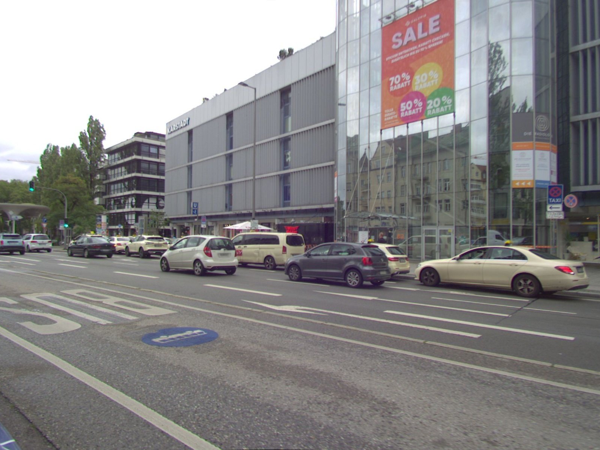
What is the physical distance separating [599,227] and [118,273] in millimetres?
31665

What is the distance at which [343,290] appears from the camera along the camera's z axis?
466 inches

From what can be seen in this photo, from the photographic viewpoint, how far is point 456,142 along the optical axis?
71.7ft

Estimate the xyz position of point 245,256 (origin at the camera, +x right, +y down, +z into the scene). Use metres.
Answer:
(-2.13, 1.19, 14.46)

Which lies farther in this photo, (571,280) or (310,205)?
(310,205)

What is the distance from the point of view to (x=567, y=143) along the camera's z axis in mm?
22835

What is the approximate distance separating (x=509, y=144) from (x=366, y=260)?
42.8 feet

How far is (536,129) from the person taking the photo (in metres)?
19.9

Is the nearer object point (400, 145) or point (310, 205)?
point (400, 145)

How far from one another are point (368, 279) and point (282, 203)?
31.1m

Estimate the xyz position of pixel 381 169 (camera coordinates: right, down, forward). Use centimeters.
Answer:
(539, -359, 2533)

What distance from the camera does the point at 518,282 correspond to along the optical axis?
36.8 ft

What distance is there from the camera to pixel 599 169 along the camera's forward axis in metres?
21.7

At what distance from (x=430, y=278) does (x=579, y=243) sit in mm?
17106

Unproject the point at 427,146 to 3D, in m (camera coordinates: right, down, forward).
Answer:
(8.66, -5.26, 26.31)

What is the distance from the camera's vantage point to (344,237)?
27.1 metres

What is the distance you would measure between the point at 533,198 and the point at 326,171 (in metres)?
19.5

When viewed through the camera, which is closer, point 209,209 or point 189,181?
point 209,209

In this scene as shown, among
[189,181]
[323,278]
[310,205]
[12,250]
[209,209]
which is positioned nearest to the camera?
[323,278]

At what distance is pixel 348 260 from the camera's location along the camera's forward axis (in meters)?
12.0

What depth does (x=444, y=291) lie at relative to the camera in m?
12.5

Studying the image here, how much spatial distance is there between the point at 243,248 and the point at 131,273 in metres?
5.46

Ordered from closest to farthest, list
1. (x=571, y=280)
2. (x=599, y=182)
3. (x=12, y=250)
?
(x=571, y=280)
(x=599, y=182)
(x=12, y=250)
